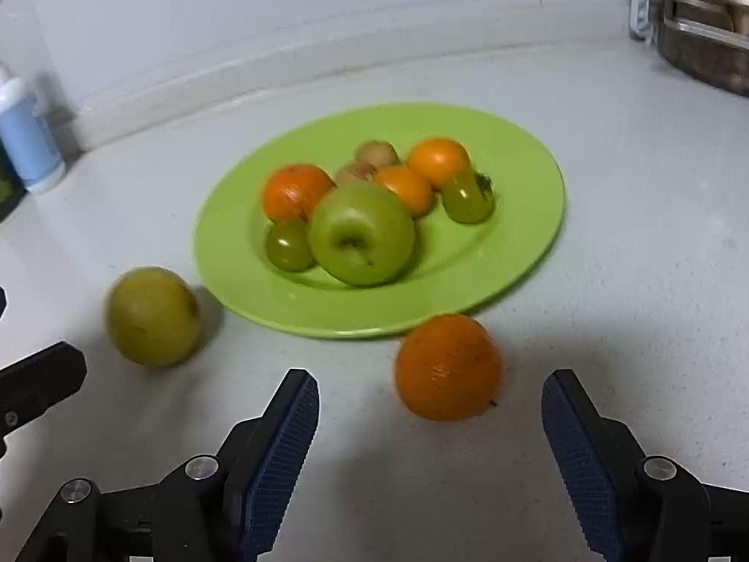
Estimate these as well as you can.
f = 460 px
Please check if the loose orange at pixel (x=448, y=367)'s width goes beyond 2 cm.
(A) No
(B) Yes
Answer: (B) Yes
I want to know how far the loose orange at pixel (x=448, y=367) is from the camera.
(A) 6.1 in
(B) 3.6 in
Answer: (A) 6.1 in
